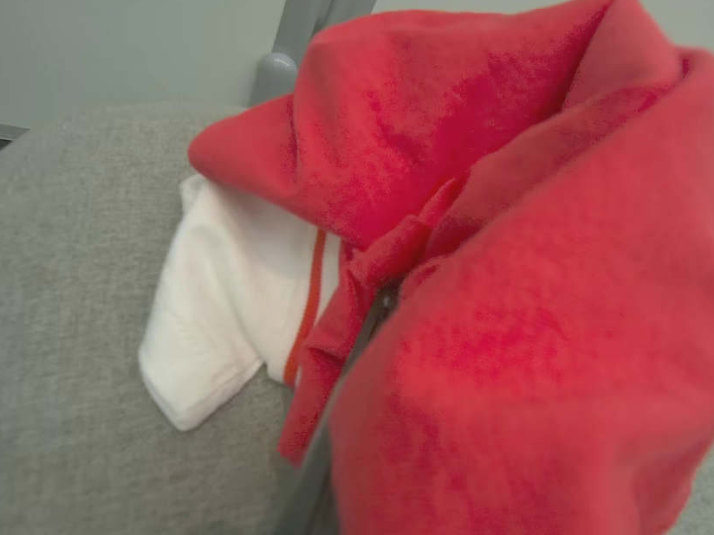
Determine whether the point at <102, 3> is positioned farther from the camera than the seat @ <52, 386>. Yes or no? Yes.
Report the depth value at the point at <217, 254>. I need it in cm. 11.5cm.
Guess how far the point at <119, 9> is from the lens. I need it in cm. 37.6cm.
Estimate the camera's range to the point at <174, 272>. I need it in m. 0.113m.
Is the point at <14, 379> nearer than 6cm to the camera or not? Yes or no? No.
